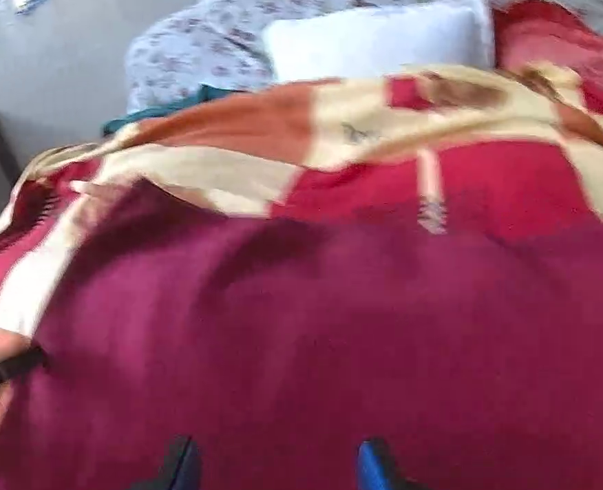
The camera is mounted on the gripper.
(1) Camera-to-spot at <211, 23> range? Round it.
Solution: About 83 centimetres.
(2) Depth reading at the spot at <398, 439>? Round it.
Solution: About 15 centimetres.
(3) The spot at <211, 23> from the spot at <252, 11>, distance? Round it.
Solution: About 10 centimetres.
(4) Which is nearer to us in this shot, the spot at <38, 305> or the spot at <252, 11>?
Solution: The spot at <38, 305>.
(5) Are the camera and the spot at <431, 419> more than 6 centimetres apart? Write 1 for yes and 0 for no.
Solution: 1
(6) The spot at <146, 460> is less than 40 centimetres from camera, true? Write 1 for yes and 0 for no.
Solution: 1
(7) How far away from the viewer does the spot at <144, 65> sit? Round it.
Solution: About 88 centimetres.
